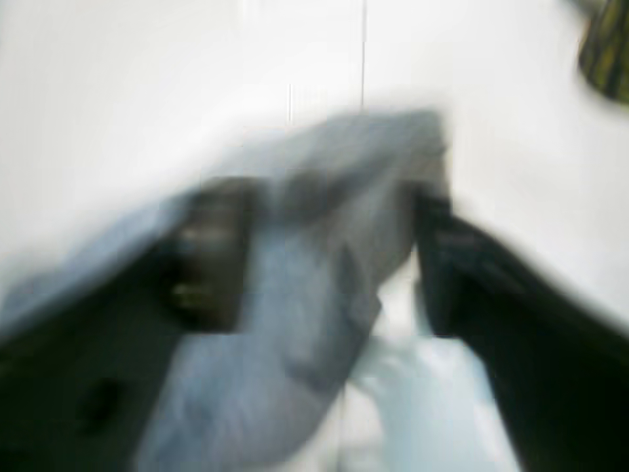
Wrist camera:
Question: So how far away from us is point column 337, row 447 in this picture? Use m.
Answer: 0.266 metres from the camera.

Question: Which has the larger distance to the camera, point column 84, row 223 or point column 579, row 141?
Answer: I'd go with point column 84, row 223.

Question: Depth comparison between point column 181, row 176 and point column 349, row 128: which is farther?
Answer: The farther one is point column 181, row 176.

